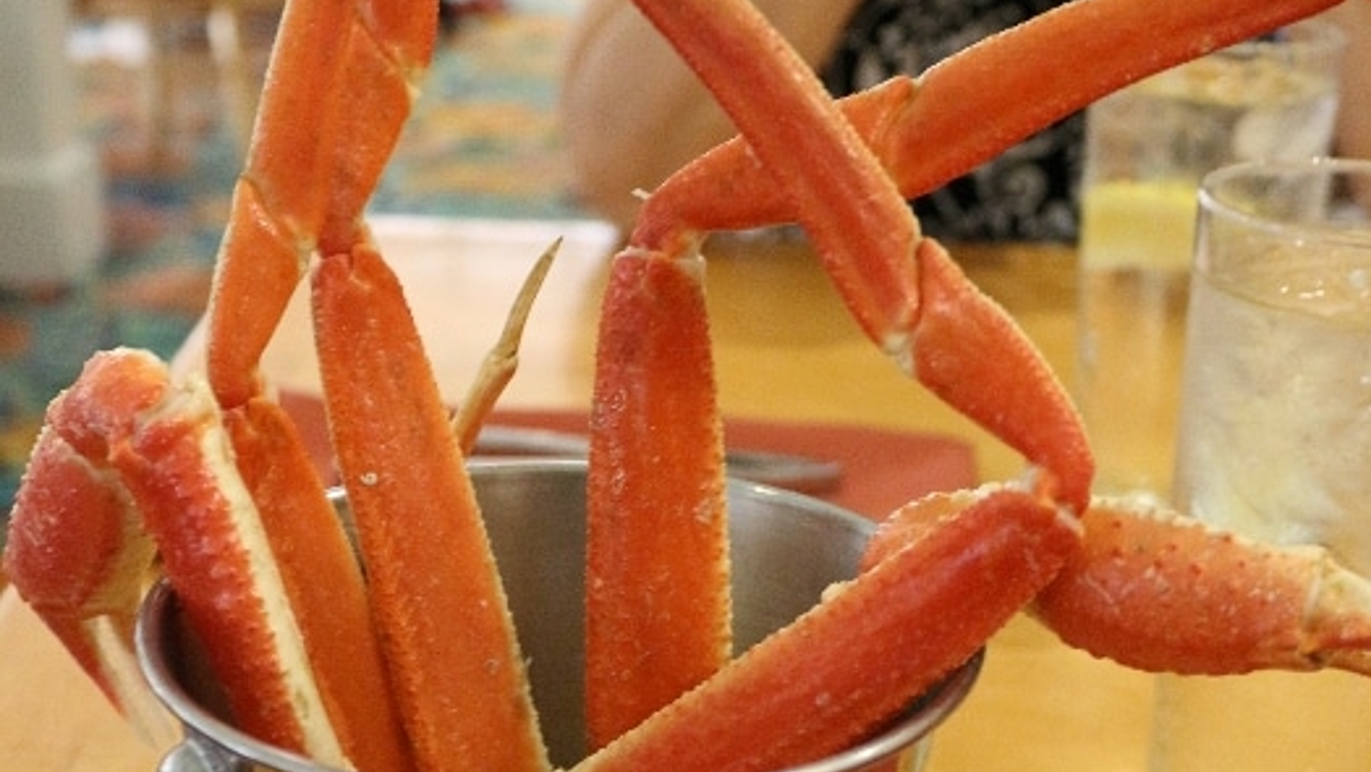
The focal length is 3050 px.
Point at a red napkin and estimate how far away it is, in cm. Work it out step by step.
Position in the image: (843, 443)
Edge pixels: (283, 401), (974, 469)
Apparent size = sqrt((974 - 283)^2 + (469 - 401)^2) = 694 px
Real size ≈ 19.3 cm
Depth = focal length * real size / apparent size = 3050 * 19.3 / 694 = 84.8 cm
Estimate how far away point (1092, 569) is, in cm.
49.3
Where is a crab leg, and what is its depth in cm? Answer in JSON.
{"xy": [1037, 64], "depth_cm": 50.5}
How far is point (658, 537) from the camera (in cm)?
54.0
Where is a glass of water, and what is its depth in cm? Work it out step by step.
Position in the image: (1162, 215)
Edge pixels: (1100, 493), (1246, 43)
Apparent size = sqrt((1246 - 1100)^2 + (493 - 43)^2) = 473 px
Real size ≈ 13.4 cm
Depth = focal length * real size / apparent size = 3050 * 13.4 / 473 = 86.4 cm
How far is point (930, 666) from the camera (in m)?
0.491
